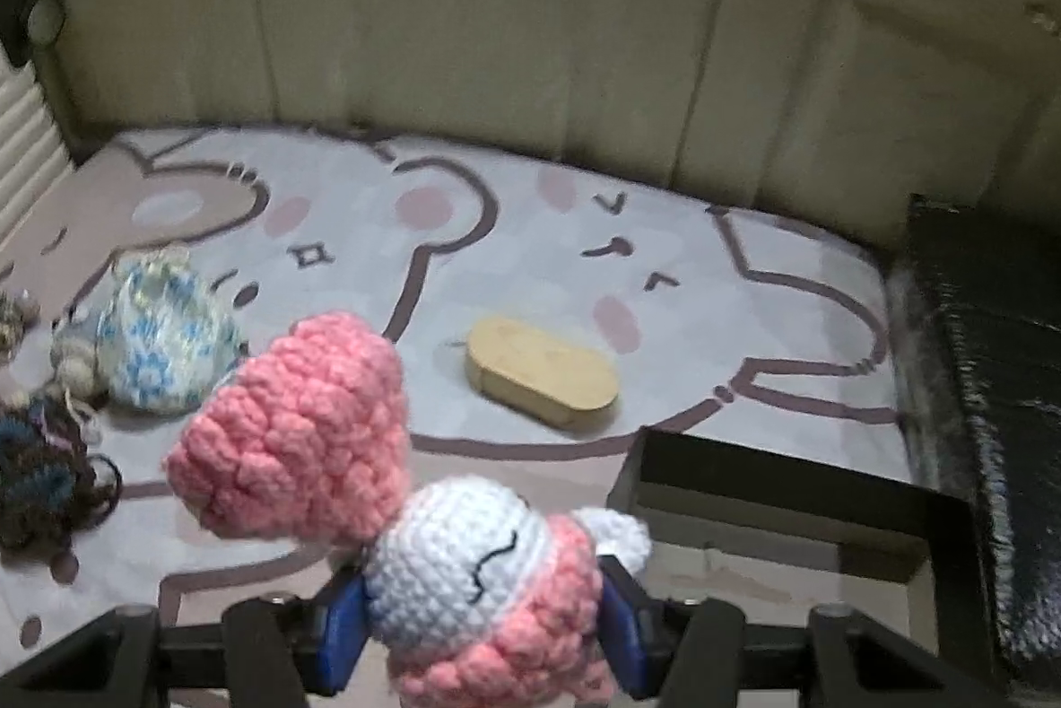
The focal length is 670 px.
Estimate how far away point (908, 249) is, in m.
0.417
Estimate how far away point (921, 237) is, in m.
0.398
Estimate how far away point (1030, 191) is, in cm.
38.7
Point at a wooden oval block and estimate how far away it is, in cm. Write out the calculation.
Pixel: (517, 363)
Opposite edges: (467, 346), (612, 403)
Size in the image = sqrt((612 - 467)^2 + (403 - 346)^2) = 156 px
True size: about 8.8 cm
Depth = focal length * true size / size in the image = 670 * 8.8 / 156 = 37.8 cm
